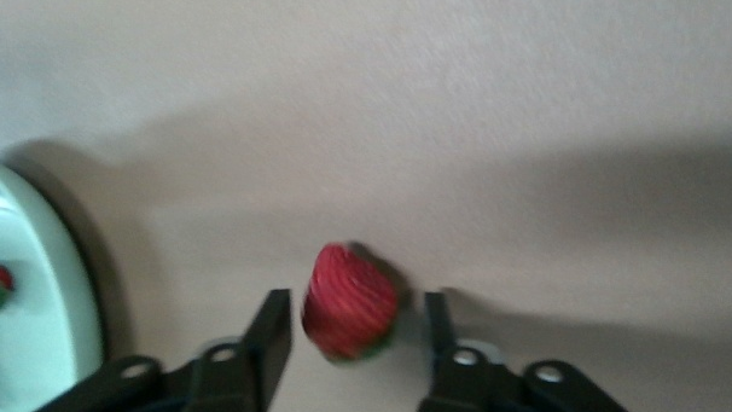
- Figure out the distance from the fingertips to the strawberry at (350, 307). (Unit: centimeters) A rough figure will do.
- Approximately 2 cm.
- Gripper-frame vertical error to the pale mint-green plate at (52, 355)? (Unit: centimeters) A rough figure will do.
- 6 cm down.
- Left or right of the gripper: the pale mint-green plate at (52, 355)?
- Left.
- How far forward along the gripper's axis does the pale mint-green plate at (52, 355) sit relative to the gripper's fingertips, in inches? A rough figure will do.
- Approximately 3 in.
